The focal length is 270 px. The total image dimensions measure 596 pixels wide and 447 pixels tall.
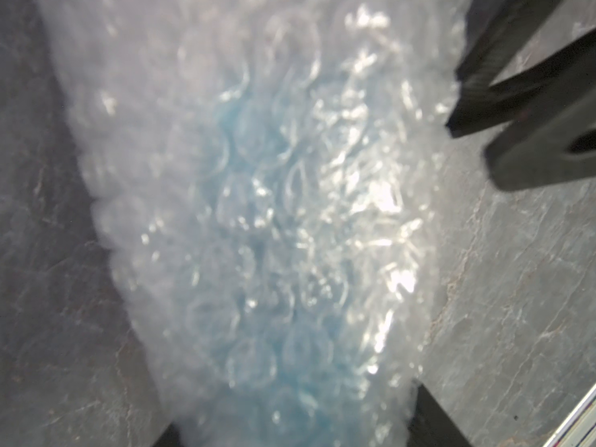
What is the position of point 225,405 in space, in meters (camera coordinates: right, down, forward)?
(-0.018, 0.041, 0.066)

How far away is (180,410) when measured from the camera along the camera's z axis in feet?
0.226

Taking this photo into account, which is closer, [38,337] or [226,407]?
[226,407]

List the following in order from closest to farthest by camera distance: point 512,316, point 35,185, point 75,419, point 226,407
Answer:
point 226,407 < point 35,185 < point 75,419 < point 512,316

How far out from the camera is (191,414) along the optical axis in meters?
0.067

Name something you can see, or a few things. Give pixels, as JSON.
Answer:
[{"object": "wine bottle", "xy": [246, 223]}]

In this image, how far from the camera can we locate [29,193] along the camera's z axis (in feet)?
0.292

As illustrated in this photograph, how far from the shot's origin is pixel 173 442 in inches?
2.55

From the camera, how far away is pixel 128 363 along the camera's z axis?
11.0 cm

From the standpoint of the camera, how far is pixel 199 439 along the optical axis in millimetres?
64

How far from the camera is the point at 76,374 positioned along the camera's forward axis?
4.20 inches

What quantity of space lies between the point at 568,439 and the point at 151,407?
0.313 meters

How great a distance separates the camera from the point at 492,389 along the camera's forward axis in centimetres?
17.2

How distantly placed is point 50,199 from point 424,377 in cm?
19.0

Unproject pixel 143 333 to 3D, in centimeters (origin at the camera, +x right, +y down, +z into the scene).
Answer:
(-6.0, 4.0, 10.7)

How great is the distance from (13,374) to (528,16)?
0.662ft

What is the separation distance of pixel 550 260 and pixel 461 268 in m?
0.063

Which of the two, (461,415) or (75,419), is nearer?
(75,419)
